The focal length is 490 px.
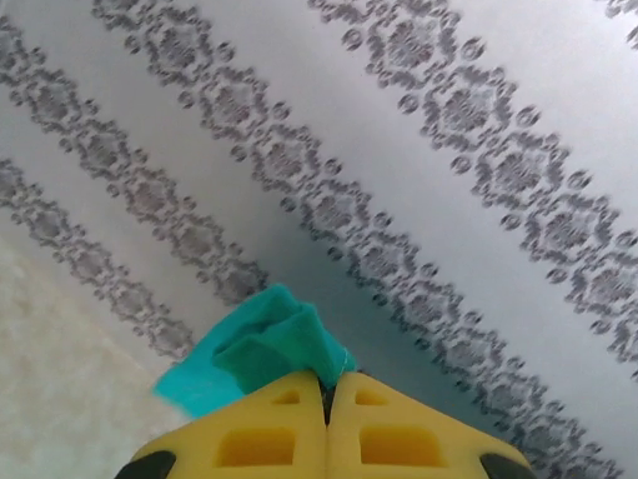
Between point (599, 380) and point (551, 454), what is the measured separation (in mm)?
106

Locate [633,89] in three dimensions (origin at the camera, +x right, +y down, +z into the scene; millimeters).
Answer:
(202, -96, 306)

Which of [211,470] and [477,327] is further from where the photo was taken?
[477,327]

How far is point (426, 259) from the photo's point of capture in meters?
0.413

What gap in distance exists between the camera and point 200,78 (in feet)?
1.275

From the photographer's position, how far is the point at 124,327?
57.0 centimetres

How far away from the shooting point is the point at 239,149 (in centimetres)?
41.1

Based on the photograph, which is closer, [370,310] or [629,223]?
[629,223]

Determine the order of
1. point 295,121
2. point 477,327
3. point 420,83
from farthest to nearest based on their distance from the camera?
point 477,327, point 295,121, point 420,83

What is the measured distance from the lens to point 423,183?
0.379 m

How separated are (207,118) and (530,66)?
0.248 meters

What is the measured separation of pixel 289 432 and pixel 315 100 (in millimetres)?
327

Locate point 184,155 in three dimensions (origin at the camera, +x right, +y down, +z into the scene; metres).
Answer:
(-0.118, -0.074, 0.430)

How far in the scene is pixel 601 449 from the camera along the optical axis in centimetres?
46.0

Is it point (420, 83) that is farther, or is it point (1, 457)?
point (1, 457)

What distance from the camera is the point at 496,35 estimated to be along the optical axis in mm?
313

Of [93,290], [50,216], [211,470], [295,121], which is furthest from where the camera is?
[93,290]

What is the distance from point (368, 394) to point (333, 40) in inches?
12.20

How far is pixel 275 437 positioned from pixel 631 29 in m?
0.332

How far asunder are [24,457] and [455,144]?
18.86 inches

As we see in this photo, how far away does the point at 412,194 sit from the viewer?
0.387 meters

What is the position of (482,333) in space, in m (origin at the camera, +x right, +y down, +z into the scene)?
(0.144, 0.082, 0.433)

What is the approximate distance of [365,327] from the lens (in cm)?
46.9
